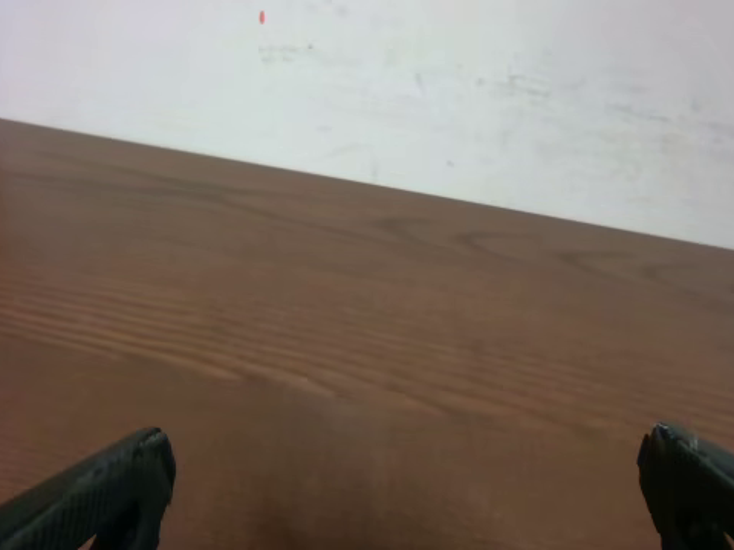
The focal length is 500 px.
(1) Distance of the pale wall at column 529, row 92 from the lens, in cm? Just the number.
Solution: 53.2
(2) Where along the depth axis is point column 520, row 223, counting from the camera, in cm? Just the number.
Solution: 57.9
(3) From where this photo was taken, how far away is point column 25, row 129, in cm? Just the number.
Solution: 62.8
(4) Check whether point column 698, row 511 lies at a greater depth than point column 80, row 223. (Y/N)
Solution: N
